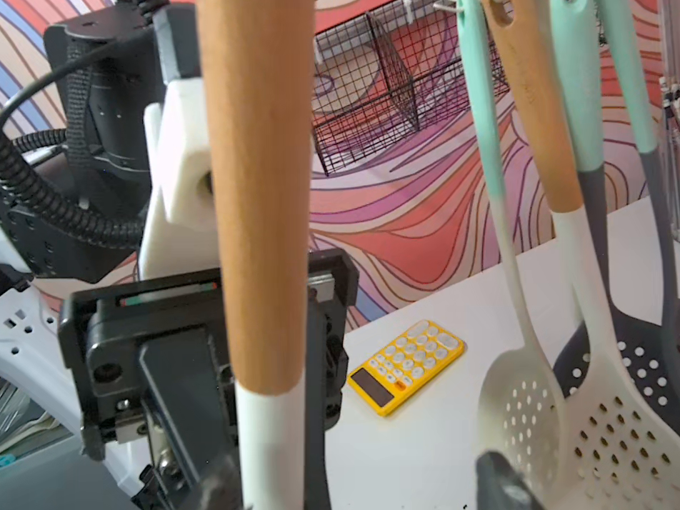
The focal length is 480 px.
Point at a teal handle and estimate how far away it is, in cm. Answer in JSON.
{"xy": [570, 13], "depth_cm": 22.2}
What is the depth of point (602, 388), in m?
0.304
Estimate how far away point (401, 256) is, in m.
0.772
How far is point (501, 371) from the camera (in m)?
0.371
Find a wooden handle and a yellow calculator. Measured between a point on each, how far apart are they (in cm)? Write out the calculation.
Wooden handle: at (531, 78), depth ≈ 23.7 cm
Yellow calculator: at (403, 367), depth ≈ 61.0 cm
Gap in the image plane ≈ 25.0 cm
Depth gap = 61.0 - 23.7 = 37.3 cm
Straight-line distance = √(gap in the image plane² + depth gap²) = √(25.0² + 37.3²) = 44.9 cm
